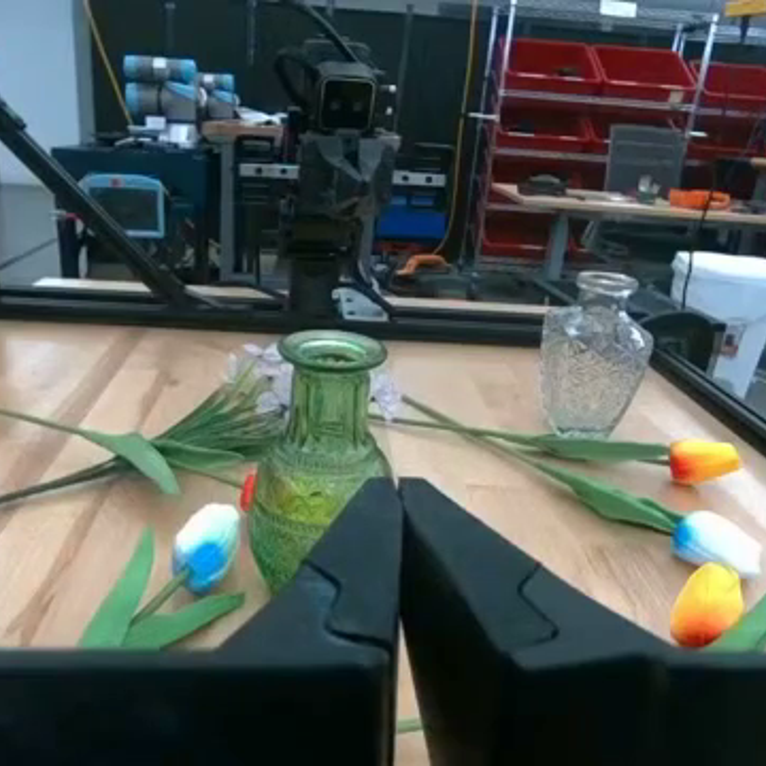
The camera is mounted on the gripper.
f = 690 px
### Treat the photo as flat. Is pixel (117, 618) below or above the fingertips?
below

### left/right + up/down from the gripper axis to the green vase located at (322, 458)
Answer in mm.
16 millimeters to the left; 86 millimeters down

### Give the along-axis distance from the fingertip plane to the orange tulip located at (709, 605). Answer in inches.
6.5 inches

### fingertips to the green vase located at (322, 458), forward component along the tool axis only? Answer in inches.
7.4 inches

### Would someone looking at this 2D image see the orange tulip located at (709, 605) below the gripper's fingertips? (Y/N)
Y

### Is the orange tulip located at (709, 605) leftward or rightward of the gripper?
right

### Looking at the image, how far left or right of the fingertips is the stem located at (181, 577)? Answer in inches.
3.4 inches to the left

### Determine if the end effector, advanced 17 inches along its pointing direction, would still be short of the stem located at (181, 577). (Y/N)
N

